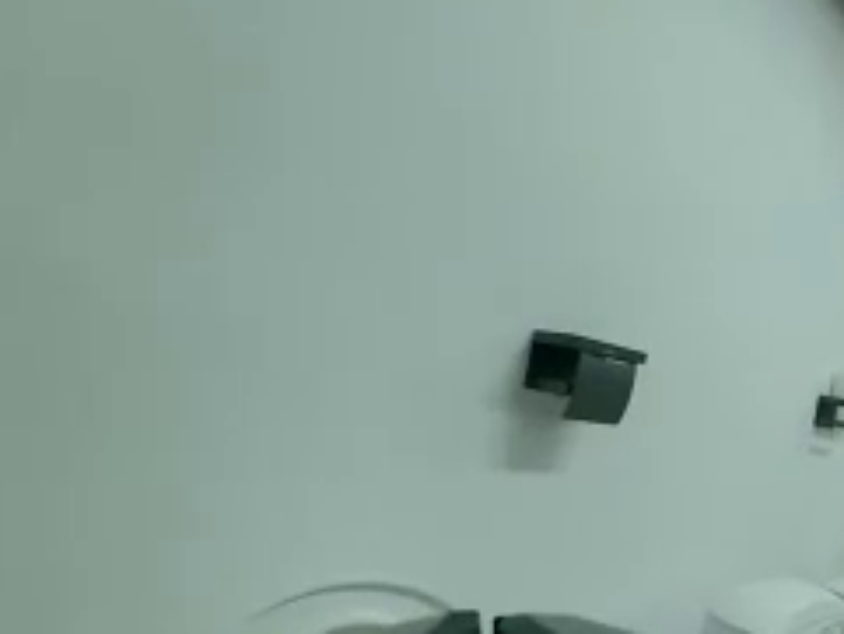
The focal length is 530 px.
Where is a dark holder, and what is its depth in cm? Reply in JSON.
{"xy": [576, 369], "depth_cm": 80.4}
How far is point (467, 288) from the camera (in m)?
0.800
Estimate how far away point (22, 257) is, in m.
0.479
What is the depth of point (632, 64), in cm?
93.5
